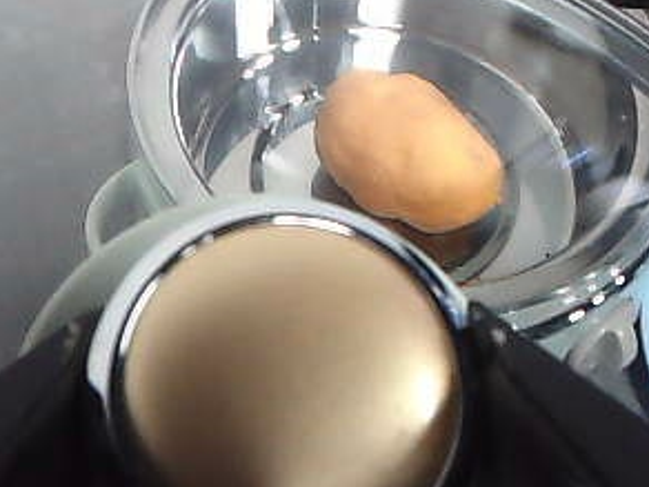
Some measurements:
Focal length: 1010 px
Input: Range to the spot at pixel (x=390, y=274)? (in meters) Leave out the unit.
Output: 0.114
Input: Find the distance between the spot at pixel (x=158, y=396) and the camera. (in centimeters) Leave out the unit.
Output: 10.7
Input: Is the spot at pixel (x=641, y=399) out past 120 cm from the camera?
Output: No
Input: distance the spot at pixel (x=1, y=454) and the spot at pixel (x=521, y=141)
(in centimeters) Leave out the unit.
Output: 40.7
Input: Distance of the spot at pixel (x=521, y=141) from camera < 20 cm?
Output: No
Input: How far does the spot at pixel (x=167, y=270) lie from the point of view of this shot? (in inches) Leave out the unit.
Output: 4.5
